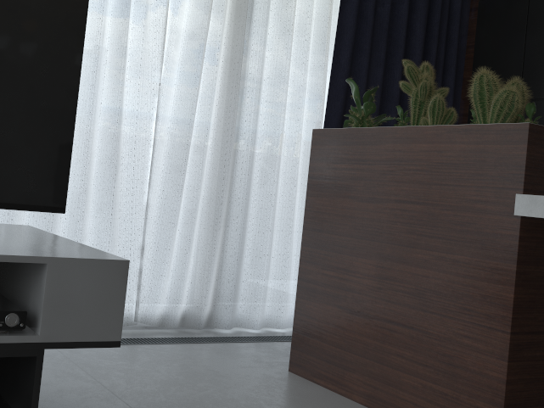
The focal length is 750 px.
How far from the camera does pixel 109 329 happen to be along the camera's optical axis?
5.65 feet

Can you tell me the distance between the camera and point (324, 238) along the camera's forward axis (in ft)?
9.41

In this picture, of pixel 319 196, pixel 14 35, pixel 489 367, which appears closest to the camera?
pixel 14 35

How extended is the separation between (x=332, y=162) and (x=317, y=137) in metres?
0.14

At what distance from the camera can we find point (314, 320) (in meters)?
2.88

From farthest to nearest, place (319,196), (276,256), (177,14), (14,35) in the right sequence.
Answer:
(276,256), (177,14), (319,196), (14,35)

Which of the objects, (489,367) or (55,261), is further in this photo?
(489,367)

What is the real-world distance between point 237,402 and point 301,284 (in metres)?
0.63

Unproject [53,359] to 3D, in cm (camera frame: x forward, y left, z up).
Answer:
(278, 81, -57)

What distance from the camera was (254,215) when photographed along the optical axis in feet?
12.3

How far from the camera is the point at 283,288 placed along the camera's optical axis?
3.83m

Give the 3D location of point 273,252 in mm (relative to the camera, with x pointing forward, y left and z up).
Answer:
(3834, -8, -245)

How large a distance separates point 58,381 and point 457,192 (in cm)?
143

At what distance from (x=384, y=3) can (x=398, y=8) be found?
110 millimetres

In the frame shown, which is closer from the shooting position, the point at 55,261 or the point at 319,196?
the point at 55,261

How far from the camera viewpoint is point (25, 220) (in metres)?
3.15

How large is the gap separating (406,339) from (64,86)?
136cm

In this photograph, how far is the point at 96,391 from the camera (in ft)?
7.98

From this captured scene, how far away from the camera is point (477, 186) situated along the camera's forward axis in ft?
7.43

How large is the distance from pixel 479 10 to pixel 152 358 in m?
2.75

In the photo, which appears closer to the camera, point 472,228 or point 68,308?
point 68,308

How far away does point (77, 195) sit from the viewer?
322cm

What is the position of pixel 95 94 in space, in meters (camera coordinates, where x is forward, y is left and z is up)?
(3.22, 0.77, 0.48)
